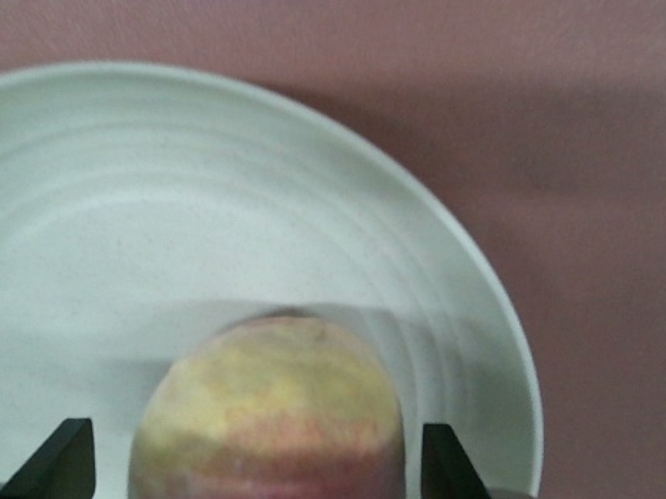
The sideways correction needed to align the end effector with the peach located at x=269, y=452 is 0.4 centimetres right.
